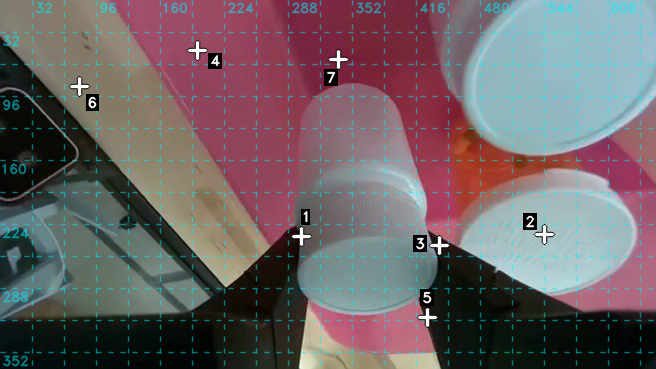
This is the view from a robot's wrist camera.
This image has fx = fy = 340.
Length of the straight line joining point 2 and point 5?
A straight line from point 2 to point 5 would be 3.9 cm long.
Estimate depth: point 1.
Relative to the camera, point 1 sits at a depth of 8.8 cm.
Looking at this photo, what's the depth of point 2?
The distance from the camera to point 2 is 9.0 cm.
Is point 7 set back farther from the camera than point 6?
no
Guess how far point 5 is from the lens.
From the lens, point 5 is about 9.0 cm away.
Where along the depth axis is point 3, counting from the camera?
The estimated depth of point 3 from the camera is 8.9 cm.
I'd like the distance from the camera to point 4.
From the lens, point 4 is about 8.6 cm away.
